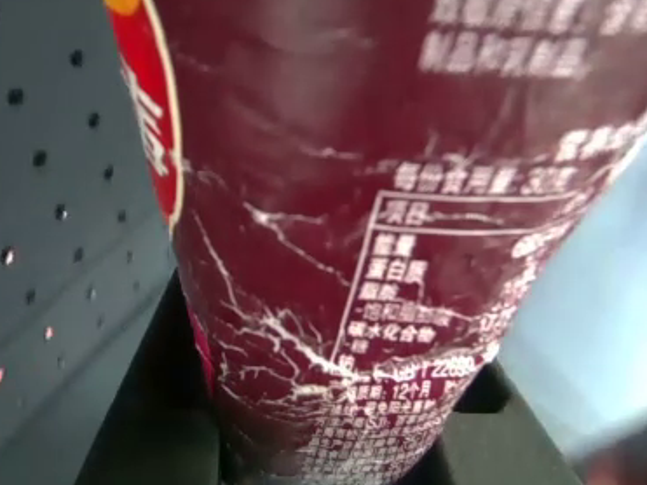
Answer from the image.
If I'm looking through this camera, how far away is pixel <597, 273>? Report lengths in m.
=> 0.347 m
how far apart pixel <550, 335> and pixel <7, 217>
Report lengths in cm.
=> 26.5 cm
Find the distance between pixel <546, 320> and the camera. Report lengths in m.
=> 0.319 m
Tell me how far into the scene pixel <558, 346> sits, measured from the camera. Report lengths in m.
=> 0.309 m
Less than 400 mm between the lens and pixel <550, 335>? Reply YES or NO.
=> YES
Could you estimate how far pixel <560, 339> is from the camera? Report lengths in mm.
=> 311 mm
